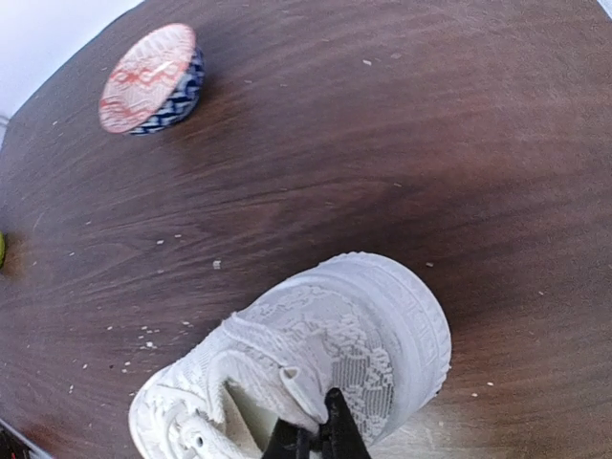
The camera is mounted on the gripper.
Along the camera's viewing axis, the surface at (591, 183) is 15.9 centimeters out.
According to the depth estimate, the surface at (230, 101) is 26.8 centimeters from the camera.
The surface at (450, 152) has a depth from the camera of 19.7 centimeters.
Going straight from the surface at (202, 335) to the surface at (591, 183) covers 30.3 centimeters.
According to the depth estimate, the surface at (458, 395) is 16.6 centimeters from the camera.
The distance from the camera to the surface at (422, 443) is 16.6 centimeters.
